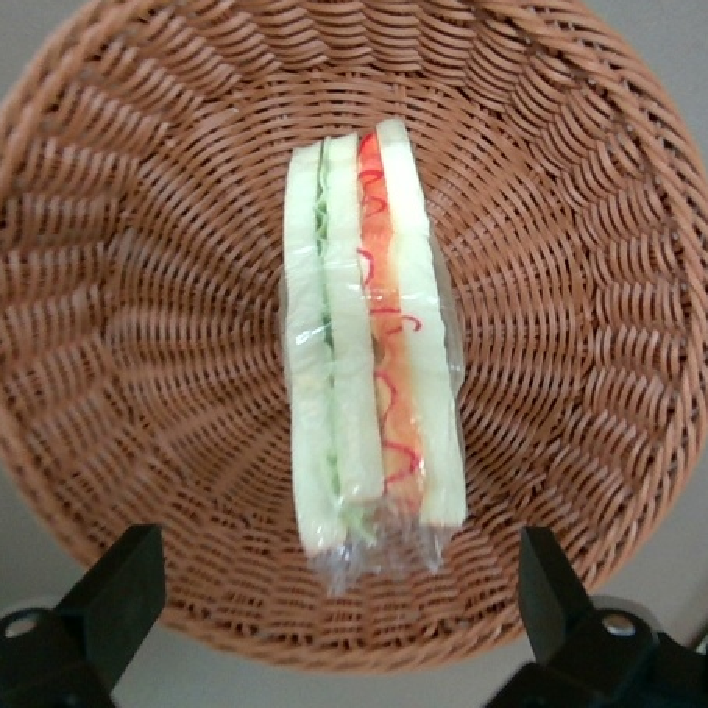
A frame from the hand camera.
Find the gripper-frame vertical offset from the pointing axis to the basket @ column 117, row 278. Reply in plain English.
Move the gripper 2.5 in up.
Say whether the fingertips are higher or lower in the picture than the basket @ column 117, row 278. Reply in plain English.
In the picture, the fingertips appear lower than the basket @ column 117, row 278.
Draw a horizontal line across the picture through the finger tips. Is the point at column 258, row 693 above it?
No.
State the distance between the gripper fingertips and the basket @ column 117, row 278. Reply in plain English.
I estimate 6.7 in.
